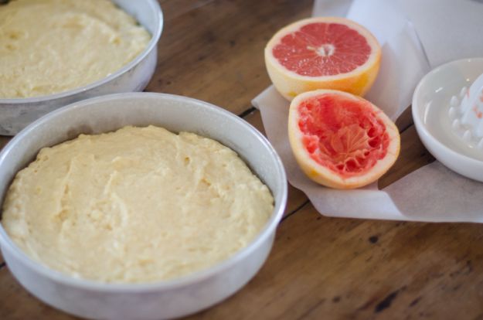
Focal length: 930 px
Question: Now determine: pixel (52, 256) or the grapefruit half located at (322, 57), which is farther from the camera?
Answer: grapefruit half located at (322, 57)

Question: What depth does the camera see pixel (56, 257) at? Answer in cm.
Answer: 65.4

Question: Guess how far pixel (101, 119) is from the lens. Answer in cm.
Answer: 74.8

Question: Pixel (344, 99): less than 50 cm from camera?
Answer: Nope

